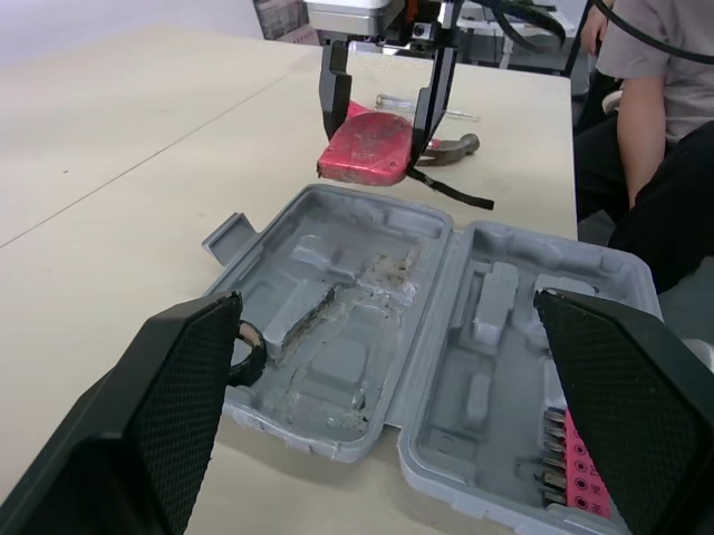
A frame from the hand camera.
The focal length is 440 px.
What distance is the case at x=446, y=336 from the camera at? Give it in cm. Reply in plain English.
Looking through the camera, the case at x=446, y=336 is about 23.6 centimetres away.
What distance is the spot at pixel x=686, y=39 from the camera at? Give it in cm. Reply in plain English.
Looking through the camera, the spot at pixel x=686, y=39 is about 71.2 centimetres away.
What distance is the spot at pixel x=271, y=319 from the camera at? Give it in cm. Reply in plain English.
Looking through the camera, the spot at pixel x=271, y=319 is about 25.5 centimetres away.
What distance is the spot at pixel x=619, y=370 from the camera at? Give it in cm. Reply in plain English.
Looking through the camera, the spot at pixel x=619, y=370 is about 7.1 centimetres away.
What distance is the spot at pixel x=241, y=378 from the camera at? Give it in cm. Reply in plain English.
Looking through the camera, the spot at pixel x=241, y=378 is about 22.2 centimetres away.
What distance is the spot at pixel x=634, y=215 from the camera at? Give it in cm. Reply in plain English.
Looking through the camera, the spot at pixel x=634, y=215 is about 82.8 centimetres away.
